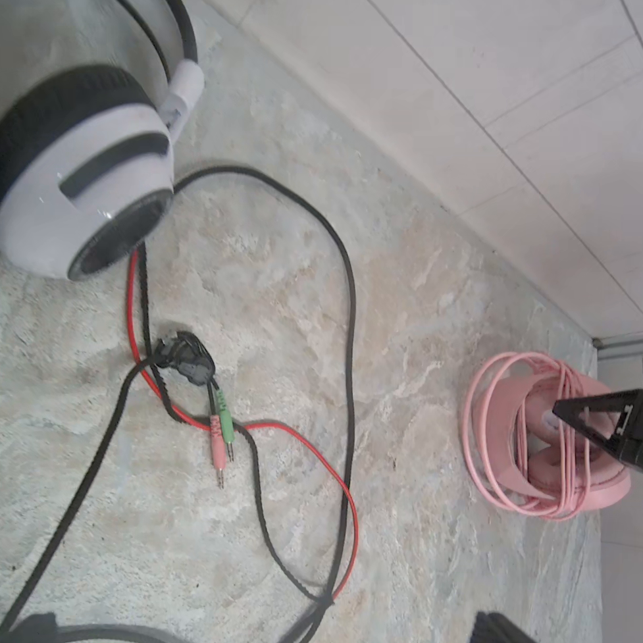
What side-to-side motion aligns the claw with the white-and-black headset near x=93, y=188?
Answer: Left by 2.7 inches.
From this vantage point, how far off is the white-and-black headset near x=93, y=188?
Answer: 7.3 inches.
Which way, up or down in the wrist camera picture, should the jaws move so they point straight at the white-and-black headset near x=93, y=188?
Answer: Up.
